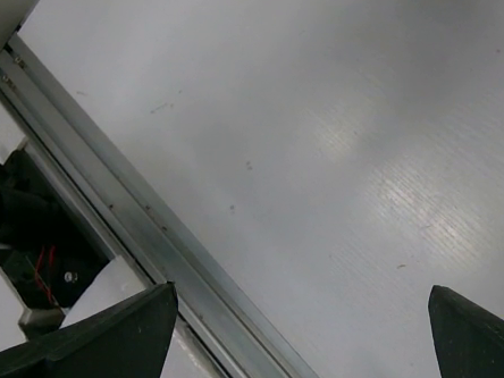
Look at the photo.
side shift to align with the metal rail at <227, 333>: Left by 7 centimeters.
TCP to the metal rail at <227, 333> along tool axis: 11 centimeters.
